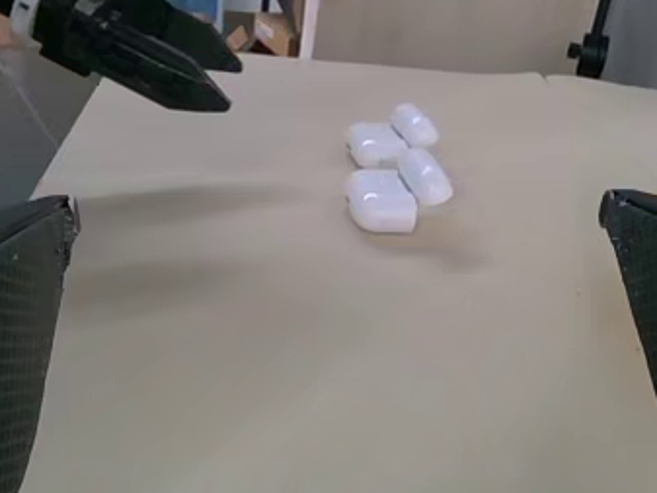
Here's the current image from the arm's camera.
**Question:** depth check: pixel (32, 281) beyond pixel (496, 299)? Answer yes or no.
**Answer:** no

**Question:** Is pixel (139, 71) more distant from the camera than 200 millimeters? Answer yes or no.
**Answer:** yes

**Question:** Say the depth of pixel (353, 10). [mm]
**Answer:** roughly 1013 millimeters

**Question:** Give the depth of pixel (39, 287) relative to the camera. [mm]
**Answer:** roughly 90 millimeters

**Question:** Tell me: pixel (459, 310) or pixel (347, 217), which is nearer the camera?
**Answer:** pixel (459, 310)

